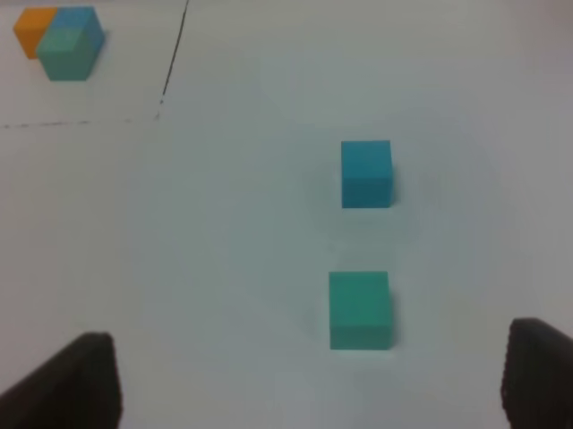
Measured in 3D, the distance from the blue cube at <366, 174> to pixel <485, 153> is 117 millimetres.
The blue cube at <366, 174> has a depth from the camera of 380 millimetres.
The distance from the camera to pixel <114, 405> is 116 millimetres.
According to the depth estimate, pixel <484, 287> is 360 millimetres from the camera.
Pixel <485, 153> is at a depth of 434 millimetres.
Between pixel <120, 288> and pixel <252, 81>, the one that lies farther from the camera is pixel <252, 81>.
